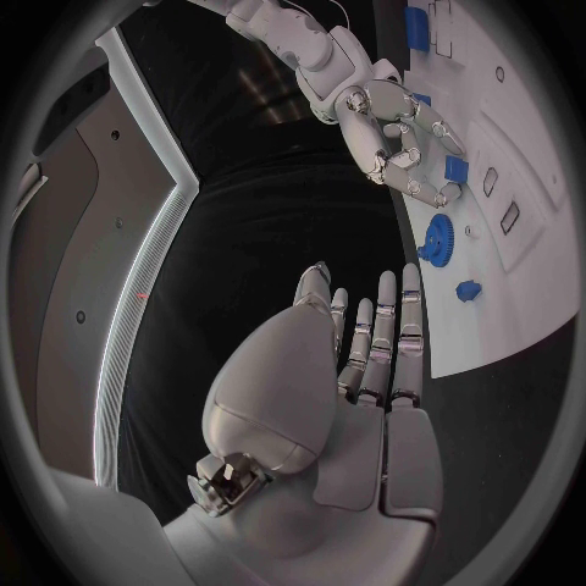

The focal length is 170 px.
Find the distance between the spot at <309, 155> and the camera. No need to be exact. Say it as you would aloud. One thousand thirty-nine millimetres
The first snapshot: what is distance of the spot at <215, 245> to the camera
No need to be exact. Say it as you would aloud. Nine hundred sixty-two millimetres
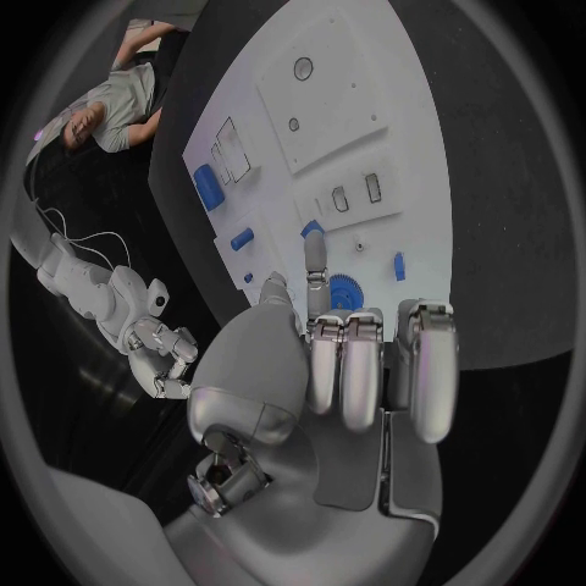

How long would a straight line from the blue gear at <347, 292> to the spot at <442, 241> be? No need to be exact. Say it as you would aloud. One hundred twenty-eight millimetres
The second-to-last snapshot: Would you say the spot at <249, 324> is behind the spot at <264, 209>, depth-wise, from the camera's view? Nope
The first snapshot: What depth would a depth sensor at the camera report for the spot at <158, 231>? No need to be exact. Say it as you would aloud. One thousand forty-seven millimetres
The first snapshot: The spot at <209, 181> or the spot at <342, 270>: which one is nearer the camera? The spot at <342, 270>
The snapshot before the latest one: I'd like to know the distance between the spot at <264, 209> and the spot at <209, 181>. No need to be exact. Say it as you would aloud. Nine hundred fifteen millimetres
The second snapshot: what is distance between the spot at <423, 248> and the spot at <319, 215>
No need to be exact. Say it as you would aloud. One hundred twenty-six millimetres
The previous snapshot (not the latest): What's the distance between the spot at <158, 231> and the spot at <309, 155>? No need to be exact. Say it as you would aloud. One thousand two hundred eighty-nine millimetres
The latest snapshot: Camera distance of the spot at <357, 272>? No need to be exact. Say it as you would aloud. Two hundred nine millimetres
